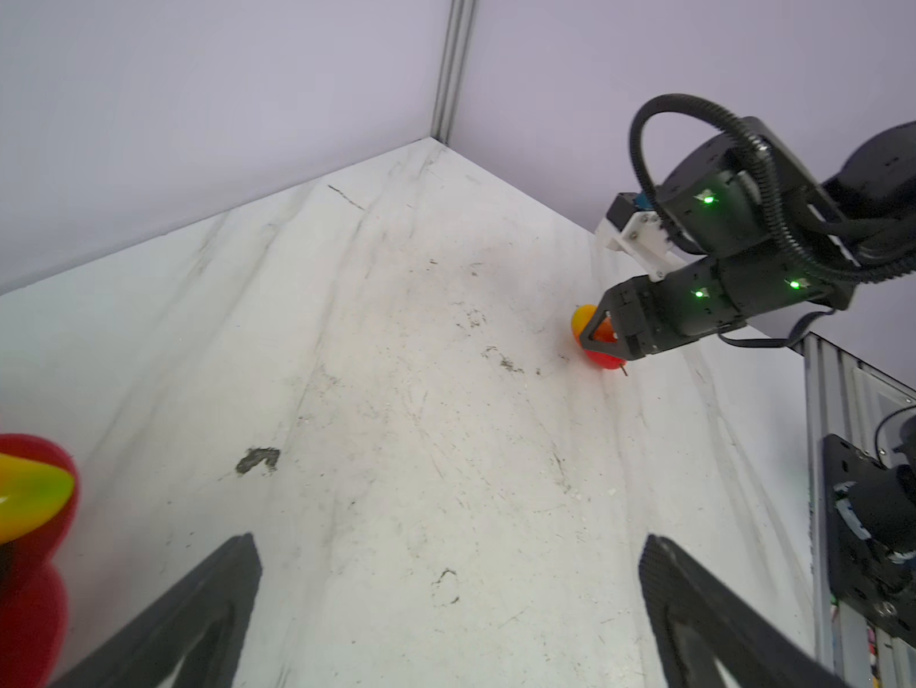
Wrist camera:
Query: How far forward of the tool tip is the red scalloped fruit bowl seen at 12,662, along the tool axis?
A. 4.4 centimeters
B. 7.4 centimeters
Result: A
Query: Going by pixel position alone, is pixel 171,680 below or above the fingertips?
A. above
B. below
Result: B
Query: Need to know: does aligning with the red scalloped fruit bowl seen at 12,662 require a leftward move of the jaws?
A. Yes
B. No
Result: A
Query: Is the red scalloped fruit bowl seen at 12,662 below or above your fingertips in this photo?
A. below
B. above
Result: A
